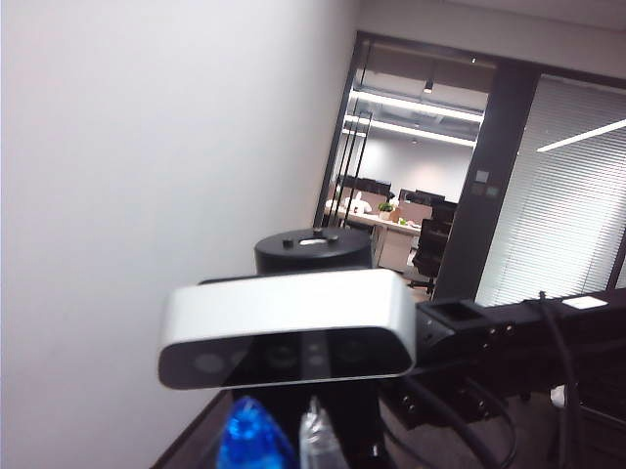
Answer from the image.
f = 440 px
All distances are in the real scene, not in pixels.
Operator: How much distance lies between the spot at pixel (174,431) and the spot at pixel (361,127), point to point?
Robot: It's about 2.971m.
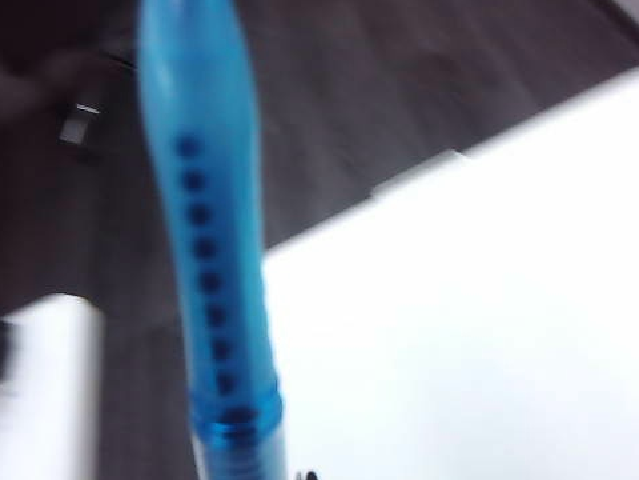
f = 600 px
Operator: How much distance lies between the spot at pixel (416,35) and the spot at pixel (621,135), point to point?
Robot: It's about 1.250m.
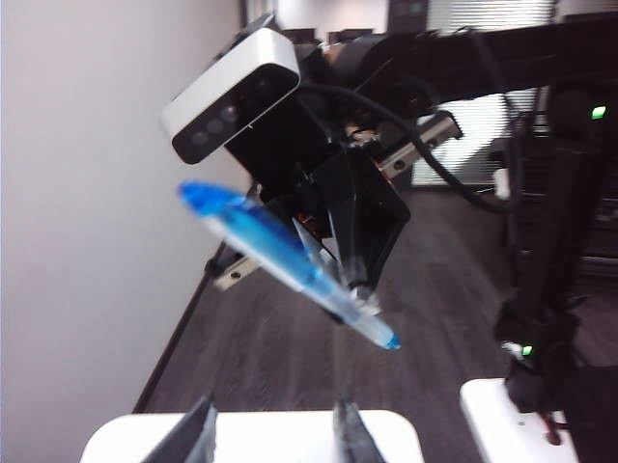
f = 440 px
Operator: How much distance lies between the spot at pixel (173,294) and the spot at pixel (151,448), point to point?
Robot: It's about 1.275m.
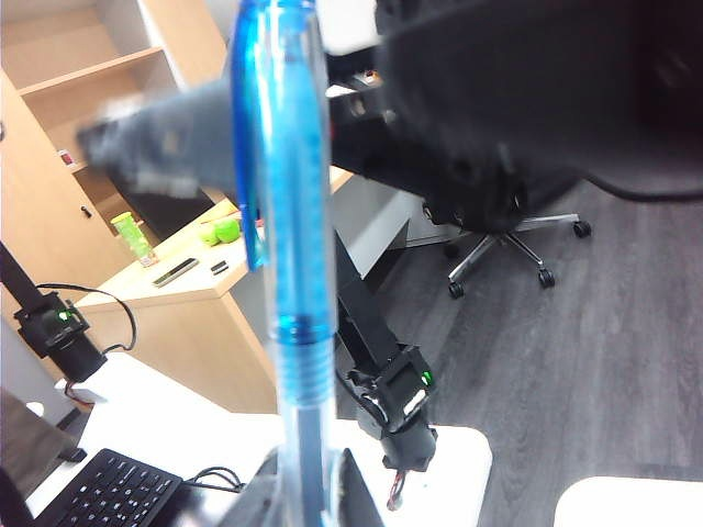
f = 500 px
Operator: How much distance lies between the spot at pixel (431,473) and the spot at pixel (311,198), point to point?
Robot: It's about 0.525m.
